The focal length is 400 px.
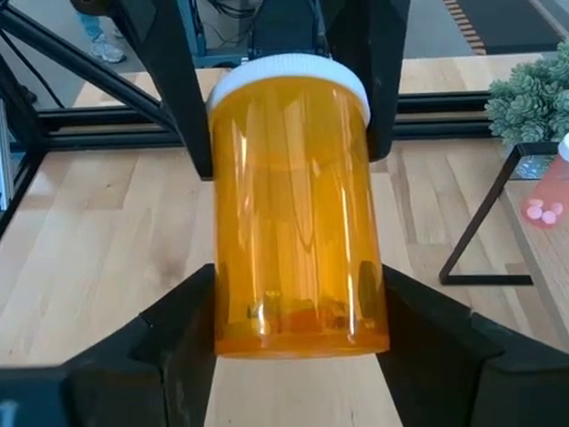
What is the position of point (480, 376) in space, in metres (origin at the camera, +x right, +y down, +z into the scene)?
(0.031, 0.026, 0.064)

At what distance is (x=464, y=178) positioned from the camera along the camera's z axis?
0.49 m

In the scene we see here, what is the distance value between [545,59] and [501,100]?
0.178 feet

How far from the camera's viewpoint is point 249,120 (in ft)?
0.32

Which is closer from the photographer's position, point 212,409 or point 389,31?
point 389,31

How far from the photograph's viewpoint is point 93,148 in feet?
1.77

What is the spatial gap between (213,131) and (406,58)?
236.2 cm

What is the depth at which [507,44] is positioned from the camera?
2261mm

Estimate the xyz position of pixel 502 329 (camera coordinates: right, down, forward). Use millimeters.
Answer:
(37, 20, 69)

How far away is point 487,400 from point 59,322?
0.42 m

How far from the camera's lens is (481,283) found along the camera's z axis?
1.317 ft

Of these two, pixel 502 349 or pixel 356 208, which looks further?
pixel 356 208

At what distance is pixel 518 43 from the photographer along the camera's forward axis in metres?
2.27

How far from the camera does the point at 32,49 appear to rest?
1.511 ft

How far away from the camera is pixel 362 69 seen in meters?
0.12

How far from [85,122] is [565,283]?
583 millimetres

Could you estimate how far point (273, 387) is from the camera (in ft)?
1.13

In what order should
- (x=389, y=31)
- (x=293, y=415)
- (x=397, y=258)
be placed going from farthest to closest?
1. (x=397, y=258)
2. (x=293, y=415)
3. (x=389, y=31)

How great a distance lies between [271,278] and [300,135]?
35 millimetres

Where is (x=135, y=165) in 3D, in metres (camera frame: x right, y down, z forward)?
(-0.202, -0.065, 0.522)

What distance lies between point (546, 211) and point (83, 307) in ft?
1.34

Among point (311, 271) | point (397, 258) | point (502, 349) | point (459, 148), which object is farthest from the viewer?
point (459, 148)

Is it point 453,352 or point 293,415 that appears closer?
point 453,352
